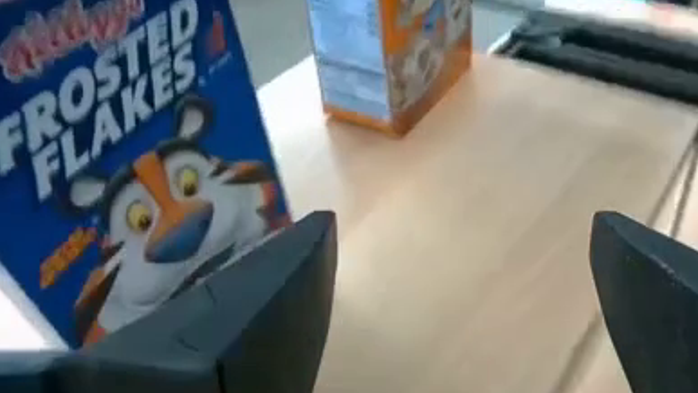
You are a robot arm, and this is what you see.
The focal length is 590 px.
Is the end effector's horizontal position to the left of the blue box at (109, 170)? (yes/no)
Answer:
No.
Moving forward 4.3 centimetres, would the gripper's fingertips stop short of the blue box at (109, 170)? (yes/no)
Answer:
No.
